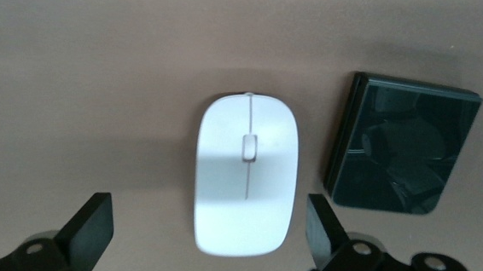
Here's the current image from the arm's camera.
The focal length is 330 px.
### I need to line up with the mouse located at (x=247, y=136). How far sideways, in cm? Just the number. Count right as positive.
2.0

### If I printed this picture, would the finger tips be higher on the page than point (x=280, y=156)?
no

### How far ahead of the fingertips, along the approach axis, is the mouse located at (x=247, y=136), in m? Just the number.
0.018

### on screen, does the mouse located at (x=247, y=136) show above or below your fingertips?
above

